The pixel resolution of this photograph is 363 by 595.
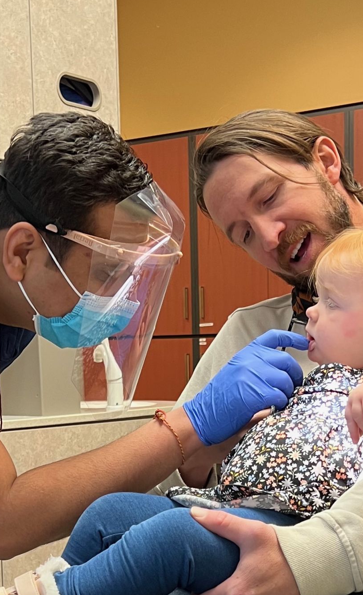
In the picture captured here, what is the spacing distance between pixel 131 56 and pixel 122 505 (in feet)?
15.4

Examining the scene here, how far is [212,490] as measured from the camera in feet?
4.43

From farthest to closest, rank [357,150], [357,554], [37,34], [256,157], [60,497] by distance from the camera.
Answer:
[357,150], [37,34], [256,157], [60,497], [357,554]

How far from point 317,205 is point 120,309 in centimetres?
40

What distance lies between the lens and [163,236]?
144cm

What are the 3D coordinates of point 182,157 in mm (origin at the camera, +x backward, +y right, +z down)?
(-5290, 7, -813)

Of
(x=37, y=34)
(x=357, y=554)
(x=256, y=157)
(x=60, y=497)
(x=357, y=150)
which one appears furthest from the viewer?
(x=357, y=150)

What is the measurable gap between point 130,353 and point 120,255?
0.21 metres

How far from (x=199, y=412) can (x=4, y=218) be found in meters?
0.44

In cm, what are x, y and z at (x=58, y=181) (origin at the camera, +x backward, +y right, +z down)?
(-138, -19, -18)

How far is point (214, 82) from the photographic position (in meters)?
5.23

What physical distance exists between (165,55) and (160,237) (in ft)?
13.7

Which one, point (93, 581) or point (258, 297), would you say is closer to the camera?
point (93, 581)

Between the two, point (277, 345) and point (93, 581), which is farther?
point (277, 345)

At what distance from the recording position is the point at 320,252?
1.55 metres

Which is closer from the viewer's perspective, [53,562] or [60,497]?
[53,562]

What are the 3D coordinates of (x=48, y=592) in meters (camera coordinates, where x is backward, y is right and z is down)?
(-1.08, -0.16, 0.36)

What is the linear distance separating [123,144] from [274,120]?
35 centimetres

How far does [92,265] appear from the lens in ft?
4.61

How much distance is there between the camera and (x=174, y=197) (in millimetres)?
5207

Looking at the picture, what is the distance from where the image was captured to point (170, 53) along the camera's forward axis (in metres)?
5.40

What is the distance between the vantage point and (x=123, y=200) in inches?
55.8

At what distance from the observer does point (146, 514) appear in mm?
1197
